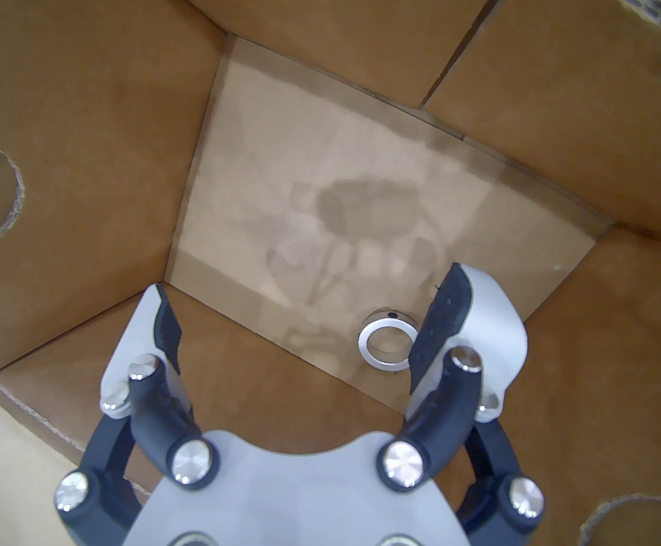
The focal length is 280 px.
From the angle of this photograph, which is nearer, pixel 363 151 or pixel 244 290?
pixel 363 151

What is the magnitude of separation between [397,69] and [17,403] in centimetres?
26.5

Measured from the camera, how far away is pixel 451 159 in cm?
18.7

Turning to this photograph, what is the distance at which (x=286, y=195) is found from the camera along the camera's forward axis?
0.213 m

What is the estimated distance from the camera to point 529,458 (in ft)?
0.500

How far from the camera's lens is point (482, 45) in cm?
8.5

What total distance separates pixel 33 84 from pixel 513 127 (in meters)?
0.214

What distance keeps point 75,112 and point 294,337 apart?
0.214m

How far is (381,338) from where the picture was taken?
0.237m

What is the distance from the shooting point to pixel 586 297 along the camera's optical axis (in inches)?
6.99

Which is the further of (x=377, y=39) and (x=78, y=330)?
(x=78, y=330)

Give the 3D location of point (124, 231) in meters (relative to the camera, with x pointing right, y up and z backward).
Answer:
(-0.148, 0.029, -0.184)

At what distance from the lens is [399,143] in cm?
18.9

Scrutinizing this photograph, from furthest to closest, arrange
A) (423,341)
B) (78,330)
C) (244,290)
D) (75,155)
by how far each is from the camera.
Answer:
(244,290) > (78,330) > (75,155) > (423,341)

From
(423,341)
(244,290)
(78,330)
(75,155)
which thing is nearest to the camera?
(423,341)

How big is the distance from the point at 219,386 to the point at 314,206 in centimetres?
15.3

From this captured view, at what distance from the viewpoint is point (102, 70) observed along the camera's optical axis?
117mm

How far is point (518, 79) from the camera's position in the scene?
9.3 centimetres

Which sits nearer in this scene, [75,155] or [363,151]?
[75,155]

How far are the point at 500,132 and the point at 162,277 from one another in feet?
0.958

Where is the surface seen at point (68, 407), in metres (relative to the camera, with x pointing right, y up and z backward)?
(-0.150, -0.078, -0.138)

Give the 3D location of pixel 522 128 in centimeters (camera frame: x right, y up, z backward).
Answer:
(9.0, 6.8, -13.1)

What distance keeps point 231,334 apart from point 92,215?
0.464 ft
